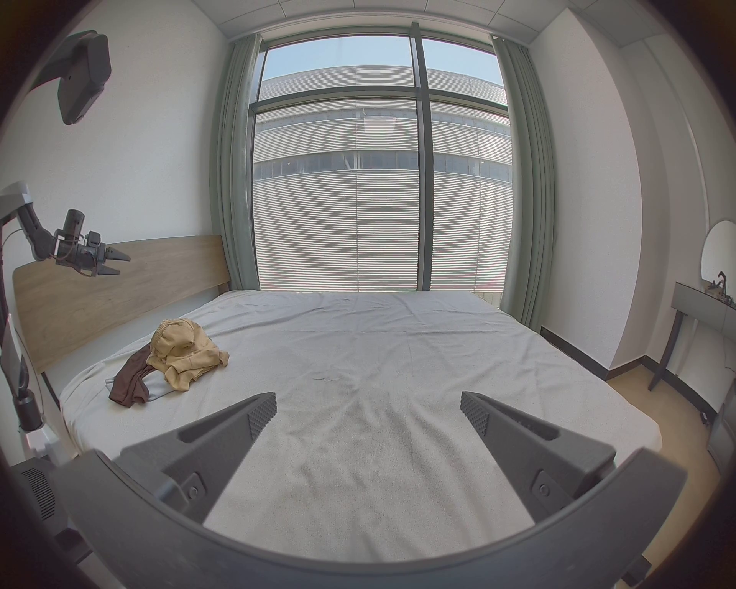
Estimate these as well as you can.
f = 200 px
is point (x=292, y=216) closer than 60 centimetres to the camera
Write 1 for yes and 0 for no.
0
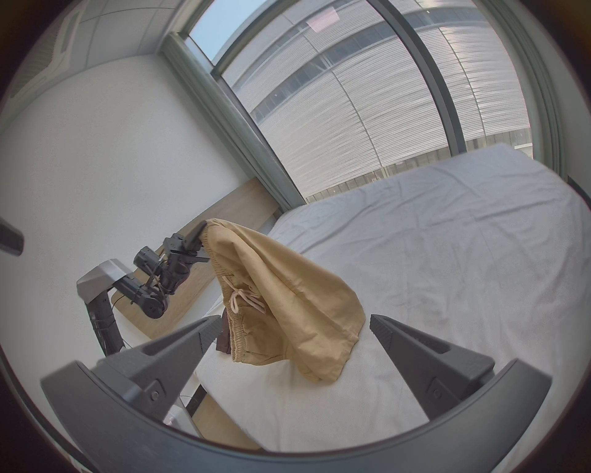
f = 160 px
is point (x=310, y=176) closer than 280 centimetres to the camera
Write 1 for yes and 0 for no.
1
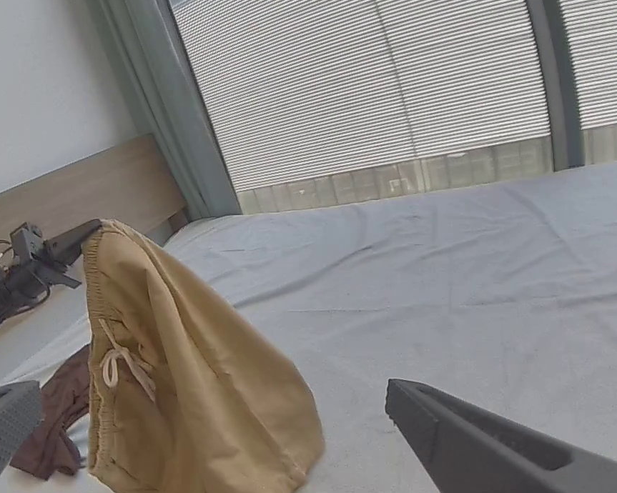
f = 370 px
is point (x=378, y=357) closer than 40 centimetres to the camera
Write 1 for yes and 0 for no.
0
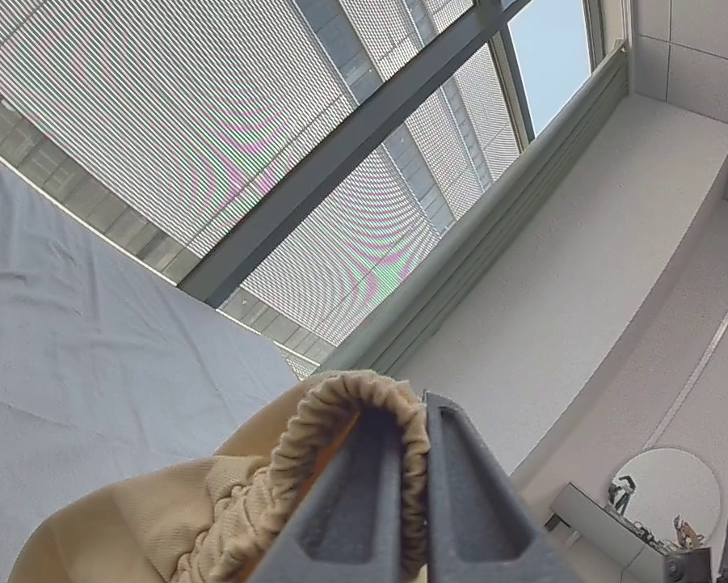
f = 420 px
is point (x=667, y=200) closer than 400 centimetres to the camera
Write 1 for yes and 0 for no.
1
